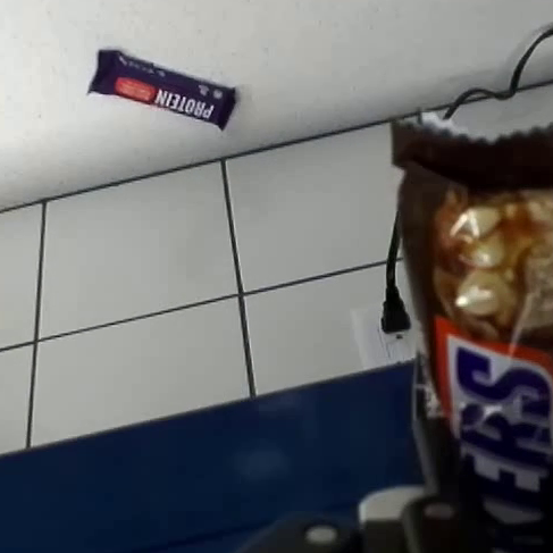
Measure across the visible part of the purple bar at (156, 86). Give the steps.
Real size: about 13.9 cm
Opposite edges: (95, 69), (234, 108)
Size in pixels = sqrt((234 - 95)^2 + (108 - 69)^2) = 144 px
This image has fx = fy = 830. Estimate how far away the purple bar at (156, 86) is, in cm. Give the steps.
Depth = focal length * real size / size in pixels = 830 * 13.9 / 144 = 80.1 cm
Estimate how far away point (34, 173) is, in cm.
88.6
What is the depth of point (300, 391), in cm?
29.2
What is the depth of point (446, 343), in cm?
14.2
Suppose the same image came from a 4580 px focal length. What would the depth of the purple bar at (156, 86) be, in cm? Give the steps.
Depth = focal length * real size / size in pixels = 4580 * 13.9 / 144 = 442.1 cm
